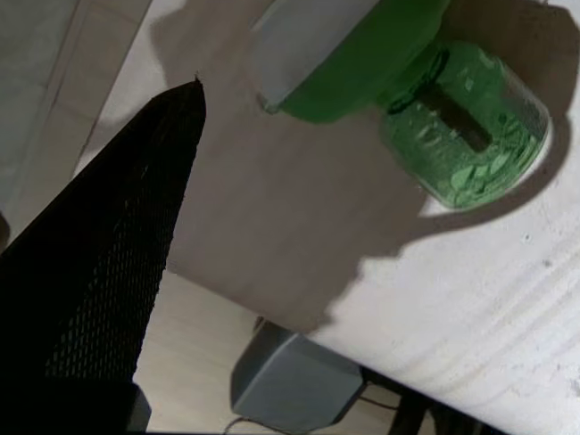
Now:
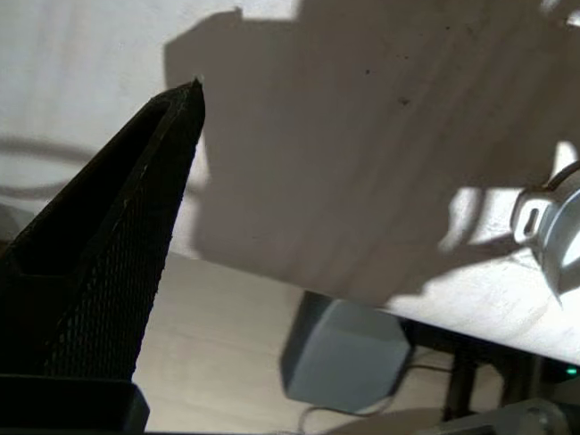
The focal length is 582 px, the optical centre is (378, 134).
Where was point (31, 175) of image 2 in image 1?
[211, 257]
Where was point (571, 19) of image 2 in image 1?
out of view
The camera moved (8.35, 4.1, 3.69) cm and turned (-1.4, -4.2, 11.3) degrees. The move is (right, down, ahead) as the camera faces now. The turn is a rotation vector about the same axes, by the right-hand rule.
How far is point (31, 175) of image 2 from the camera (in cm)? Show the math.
Match in image 1: (211, 257)
Lens distortion: small
With the camera's turn undone = (211, 257) rotated by (1.4, 4.2, -11.3) degrees = (282, 266)
Shift in x = 282 - 31 = 251 px
Pixels from centre = 282 - 378 = -96 px
Depth = (focal length * move right - pixels from centre * move ahead) / shift = (582 * 8.35 - (-96) * 3.69) / 251 = (4859.7 - (-354.24)) / 251 = 5213.94 / 251 = 20.8 cm
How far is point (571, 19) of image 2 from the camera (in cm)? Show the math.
Match in image 1: out of view, so can't triangulate
Estimated depth ~ 17.7 cm
